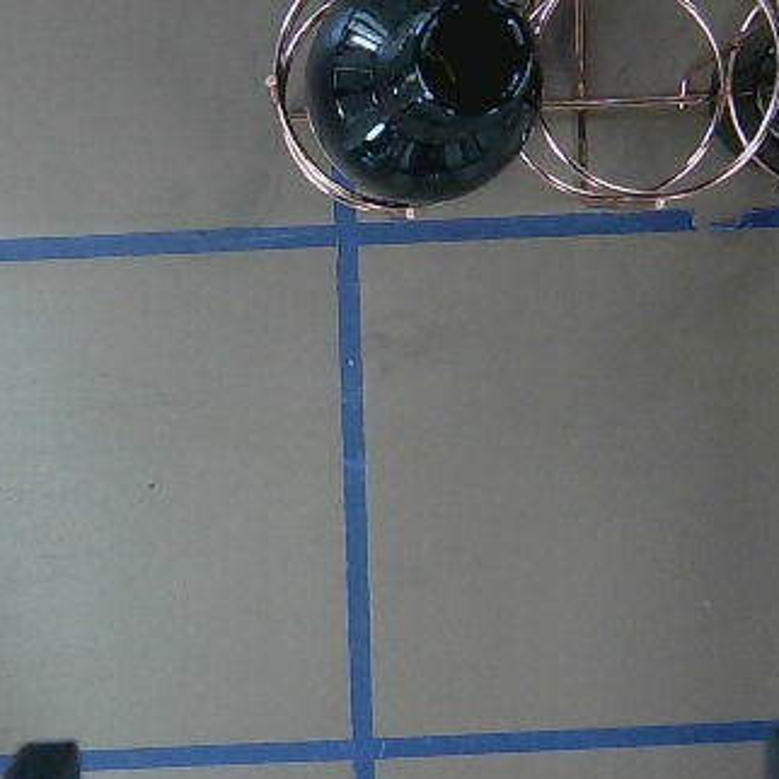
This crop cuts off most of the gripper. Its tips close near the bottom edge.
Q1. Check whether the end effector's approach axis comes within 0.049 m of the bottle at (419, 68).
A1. no

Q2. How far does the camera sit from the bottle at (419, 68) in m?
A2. 0.237 m

